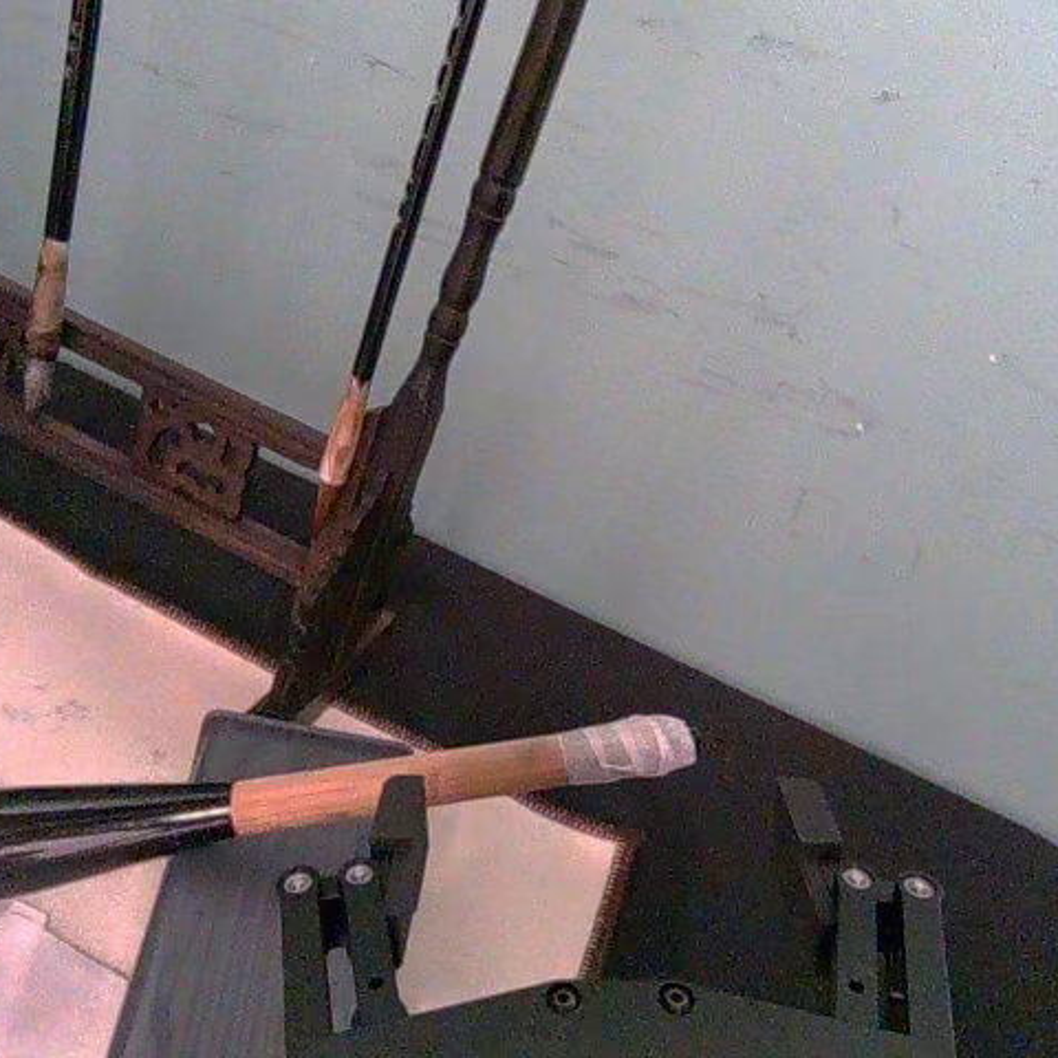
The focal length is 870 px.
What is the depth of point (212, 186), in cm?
46.2
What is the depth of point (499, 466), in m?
0.473
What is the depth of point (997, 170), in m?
0.362
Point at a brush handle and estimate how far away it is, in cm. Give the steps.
Position in the image: (638, 748)
Edges: (232, 805), (690, 739)
Size in pixels = √((690 - 232)² + (805 - 739)²) = 463 px
Physical size ≈ 11.3 cm
Distance from the camera = focal length × physical size / size in pixels = 870 × 11.3 / 463 = 21.2 cm
